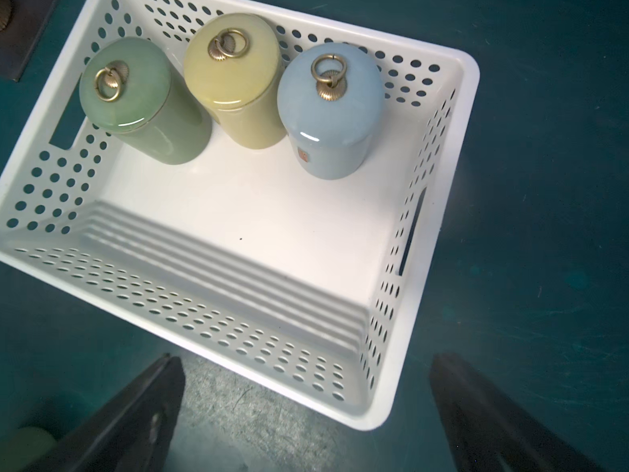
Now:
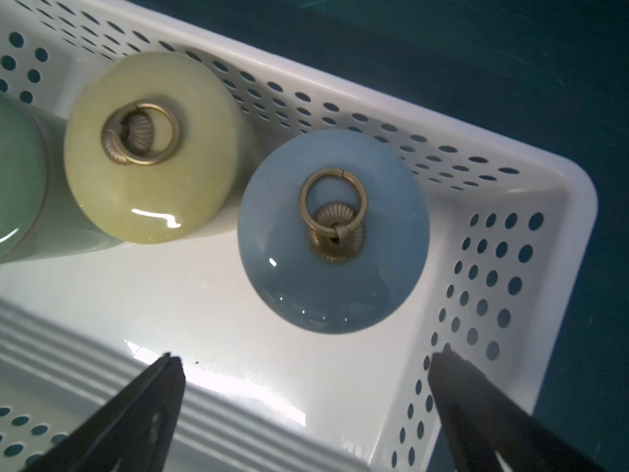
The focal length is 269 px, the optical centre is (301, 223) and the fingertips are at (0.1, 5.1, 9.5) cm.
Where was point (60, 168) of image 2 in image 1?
[177, 82]
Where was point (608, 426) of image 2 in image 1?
[546, 272]
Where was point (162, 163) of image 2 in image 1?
[239, 58]
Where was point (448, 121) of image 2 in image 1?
[394, 37]
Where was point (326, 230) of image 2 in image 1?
[325, 80]
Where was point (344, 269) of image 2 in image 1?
[335, 105]
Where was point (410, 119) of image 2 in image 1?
[373, 39]
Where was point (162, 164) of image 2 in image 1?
[239, 58]
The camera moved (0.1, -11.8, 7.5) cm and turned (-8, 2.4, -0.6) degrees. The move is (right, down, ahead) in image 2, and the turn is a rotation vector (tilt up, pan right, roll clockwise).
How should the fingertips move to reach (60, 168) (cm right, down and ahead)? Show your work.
In image 1: (177, 82)
Lens distortion: small, but non-square pixels can throw off triangulation
Estimated depth ~ 12.1 cm
Right of the camera ~ -10.9 cm
Down from the camera ~ -2.3 cm
From the fingertips = (right, down, depth) - fingertips = (-10.9, -2.3, 12.1) - (0.1, 5.1, 9.5) = (-11.0, -7.4, 2.6) cm
Between the fingers? no
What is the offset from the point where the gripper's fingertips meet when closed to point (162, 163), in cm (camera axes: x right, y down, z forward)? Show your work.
In image 1: (239, 58)
Lens distortion: small, but non-square pixels can throw off triangulation
Estimated depth ~ 10.5 cm
Right of the camera = (x - centre x) * depth / focal length = (162 - 301) * 10.5 / 269 = -5.4 cm
Down from the camera = (y - centre y) * depth / focal length = (163 - 223) * 10.5 / 269 = -2.3 cm
From the fingertips = (right, down, depth) - fingertips = (-5.4, -2.3, 10.5) - (0.1, 5.1, 9.5) = (-5.5, -7.4, 1.0) cm
Between the fingers? no
